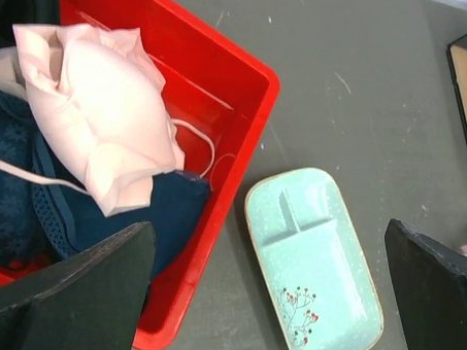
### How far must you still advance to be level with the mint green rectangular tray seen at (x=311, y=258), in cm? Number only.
15.0

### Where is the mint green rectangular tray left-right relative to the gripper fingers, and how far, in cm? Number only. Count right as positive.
5.2

